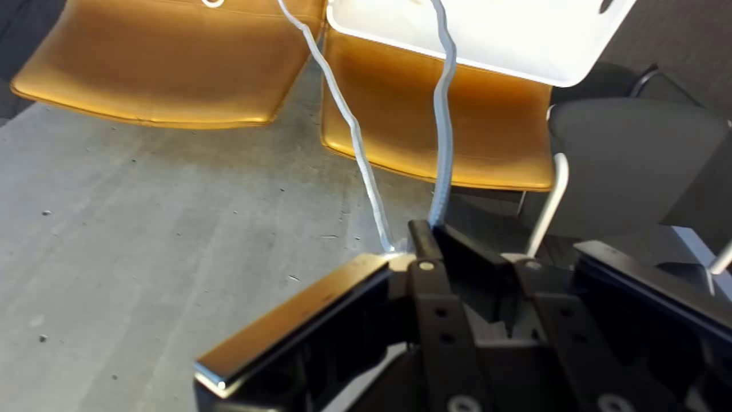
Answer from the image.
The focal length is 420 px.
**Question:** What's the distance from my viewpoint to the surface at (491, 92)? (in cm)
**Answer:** 73 cm.

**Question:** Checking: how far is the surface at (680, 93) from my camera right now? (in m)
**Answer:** 1.41 m.

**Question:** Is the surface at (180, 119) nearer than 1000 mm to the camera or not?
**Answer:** Yep.

